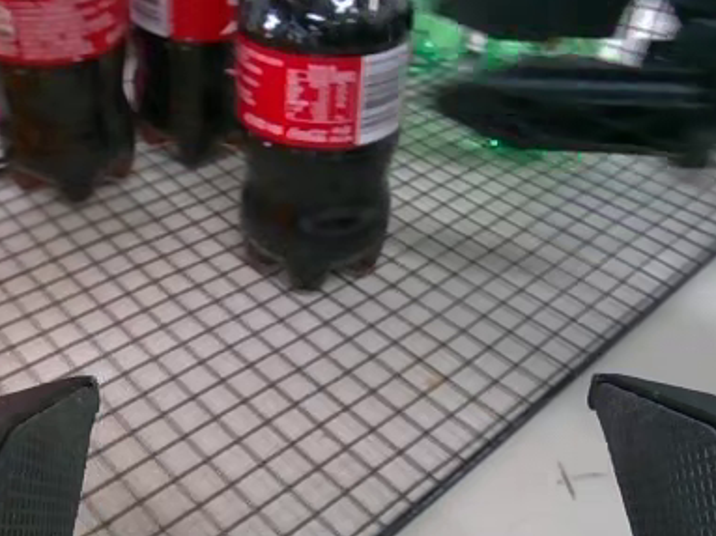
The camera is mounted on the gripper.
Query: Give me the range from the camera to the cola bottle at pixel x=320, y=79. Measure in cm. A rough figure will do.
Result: Depth: 24 centimeters.
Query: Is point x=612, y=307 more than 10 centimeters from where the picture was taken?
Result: Yes
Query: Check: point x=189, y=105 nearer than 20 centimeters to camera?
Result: No
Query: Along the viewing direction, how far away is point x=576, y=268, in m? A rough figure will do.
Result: Its depth is about 0.33 meters.
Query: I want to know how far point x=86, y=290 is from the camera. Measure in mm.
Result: Its depth is about 291 millimeters.
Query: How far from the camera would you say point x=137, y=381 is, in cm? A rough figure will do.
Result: Point x=137, y=381 sits about 26 centimeters away.
